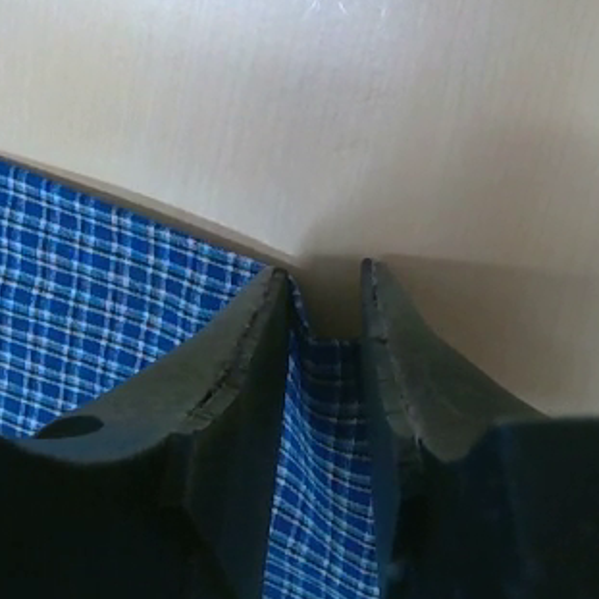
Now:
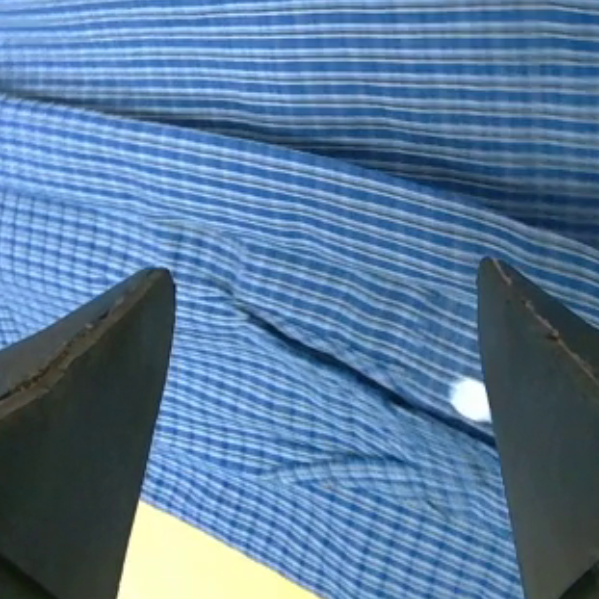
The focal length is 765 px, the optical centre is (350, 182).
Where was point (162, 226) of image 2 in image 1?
out of view
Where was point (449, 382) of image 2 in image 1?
out of view
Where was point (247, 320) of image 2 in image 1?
out of view
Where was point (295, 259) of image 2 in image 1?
out of view
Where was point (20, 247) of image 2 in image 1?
out of view
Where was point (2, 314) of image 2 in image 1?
out of view
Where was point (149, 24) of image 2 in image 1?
out of view
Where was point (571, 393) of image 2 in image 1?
on the gripper
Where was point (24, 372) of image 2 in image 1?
on the gripper
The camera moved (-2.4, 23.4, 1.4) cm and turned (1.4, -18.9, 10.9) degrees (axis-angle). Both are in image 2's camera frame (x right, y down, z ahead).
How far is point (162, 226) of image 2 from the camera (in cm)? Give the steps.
Match in image 1: out of view, so can't triangulate
Depth ≈ 28.9 cm
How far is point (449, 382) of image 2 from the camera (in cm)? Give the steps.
Match in image 1: out of view, so can't triangulate
Depth ≈ 24.1 cm
